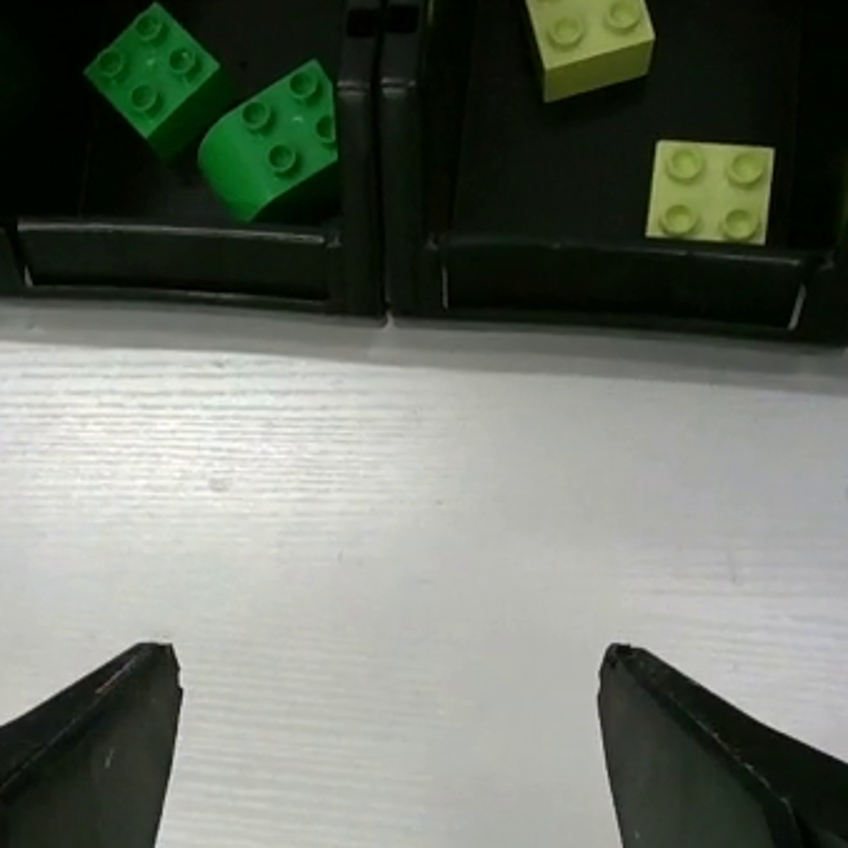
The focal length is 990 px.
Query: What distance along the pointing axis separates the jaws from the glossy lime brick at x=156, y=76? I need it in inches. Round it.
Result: 8 inches
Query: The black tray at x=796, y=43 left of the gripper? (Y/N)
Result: N
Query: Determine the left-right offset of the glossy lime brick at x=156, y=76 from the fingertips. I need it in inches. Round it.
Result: left 3 inches
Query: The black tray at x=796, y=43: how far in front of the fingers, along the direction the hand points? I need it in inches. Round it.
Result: 8 inches
